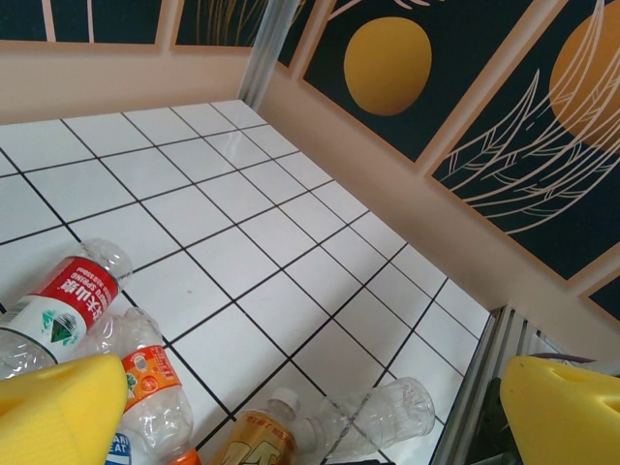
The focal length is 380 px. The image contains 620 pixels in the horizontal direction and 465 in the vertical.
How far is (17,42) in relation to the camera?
1.589 feet

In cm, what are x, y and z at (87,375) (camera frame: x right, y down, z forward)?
(-4.6, 2.9, 7.8)

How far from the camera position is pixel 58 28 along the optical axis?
50.9 cm

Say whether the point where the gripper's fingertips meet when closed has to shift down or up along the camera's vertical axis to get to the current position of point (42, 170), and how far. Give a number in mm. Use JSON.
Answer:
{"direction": "up", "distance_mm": 118}

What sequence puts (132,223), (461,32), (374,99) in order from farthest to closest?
1. (374,99)
2. (461,32)
3. (132,223)

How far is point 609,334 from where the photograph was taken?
2.210 ft

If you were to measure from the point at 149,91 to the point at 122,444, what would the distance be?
602 millimetres

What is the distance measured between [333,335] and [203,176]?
0.33 meters

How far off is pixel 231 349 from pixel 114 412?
36.4cm

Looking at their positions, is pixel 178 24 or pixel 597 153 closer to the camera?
pixel 597 153

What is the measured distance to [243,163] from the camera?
708mm

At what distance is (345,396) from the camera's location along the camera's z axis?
45.7 centimetres

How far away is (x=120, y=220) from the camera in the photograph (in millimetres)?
498

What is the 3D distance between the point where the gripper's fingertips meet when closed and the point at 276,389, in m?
0.36

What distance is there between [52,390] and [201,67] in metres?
0.79

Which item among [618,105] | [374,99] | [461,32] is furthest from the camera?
[374,99]

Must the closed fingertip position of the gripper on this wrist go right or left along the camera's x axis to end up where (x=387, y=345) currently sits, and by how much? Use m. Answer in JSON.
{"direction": "right", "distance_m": 0.111}

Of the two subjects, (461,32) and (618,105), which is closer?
(618,105)

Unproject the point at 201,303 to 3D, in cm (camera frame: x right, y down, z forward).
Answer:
(-12.9, 8.4, 46.5)

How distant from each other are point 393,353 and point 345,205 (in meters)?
0.31

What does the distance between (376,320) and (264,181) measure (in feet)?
1.03

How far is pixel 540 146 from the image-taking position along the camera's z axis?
25.10 inches

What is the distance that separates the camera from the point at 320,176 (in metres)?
0.79

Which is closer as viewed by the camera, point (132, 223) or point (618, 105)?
point (132, 223)

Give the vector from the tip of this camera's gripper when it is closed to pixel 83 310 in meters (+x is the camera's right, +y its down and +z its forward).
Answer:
(-0.205, 0.035, 0.251)

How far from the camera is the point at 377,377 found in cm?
49.9

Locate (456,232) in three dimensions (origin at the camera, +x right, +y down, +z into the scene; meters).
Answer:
(0.298, -0.003, 0.766)
